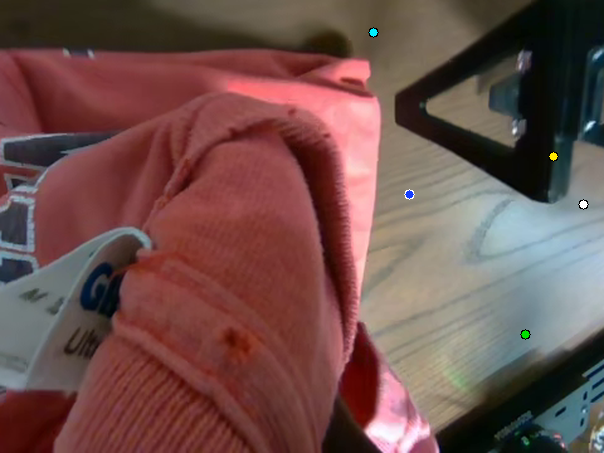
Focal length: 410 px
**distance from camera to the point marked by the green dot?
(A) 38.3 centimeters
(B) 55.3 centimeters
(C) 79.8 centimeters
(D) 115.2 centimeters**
A

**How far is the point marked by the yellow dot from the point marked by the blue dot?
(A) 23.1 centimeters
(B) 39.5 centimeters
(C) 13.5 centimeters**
C

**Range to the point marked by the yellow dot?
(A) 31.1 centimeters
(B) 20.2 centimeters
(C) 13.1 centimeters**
C

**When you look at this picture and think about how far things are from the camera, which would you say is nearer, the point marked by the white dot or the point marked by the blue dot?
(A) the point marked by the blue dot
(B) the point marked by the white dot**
A

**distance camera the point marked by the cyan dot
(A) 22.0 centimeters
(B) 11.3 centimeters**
A

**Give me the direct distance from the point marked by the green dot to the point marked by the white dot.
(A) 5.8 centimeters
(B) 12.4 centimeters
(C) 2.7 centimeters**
B

